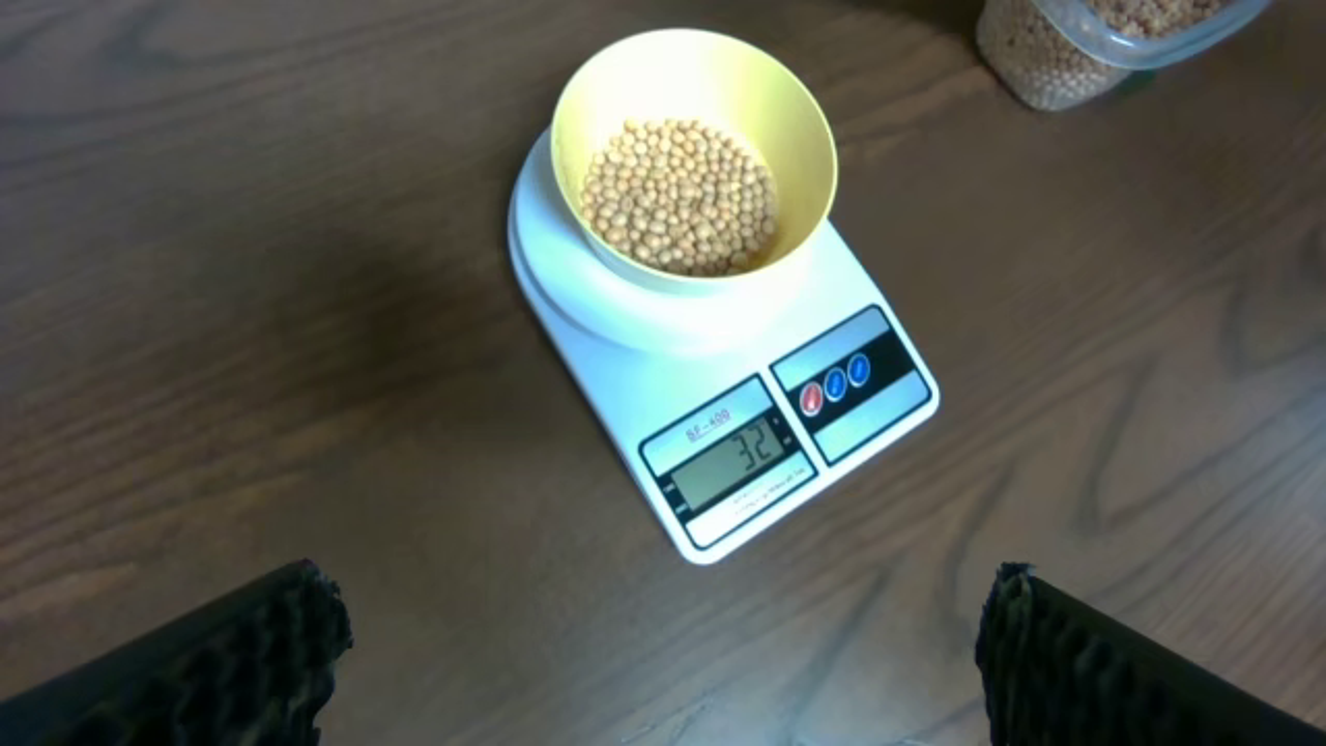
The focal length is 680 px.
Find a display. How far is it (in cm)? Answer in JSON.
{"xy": [748, 448], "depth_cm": 30.8}
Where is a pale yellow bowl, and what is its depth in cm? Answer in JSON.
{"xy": [678, 73], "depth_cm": 30.2}
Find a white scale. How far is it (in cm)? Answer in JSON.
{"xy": [753, 396], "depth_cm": 31.3}
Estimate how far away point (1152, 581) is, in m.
0.335
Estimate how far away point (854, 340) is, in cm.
32.8
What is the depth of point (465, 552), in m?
0.298
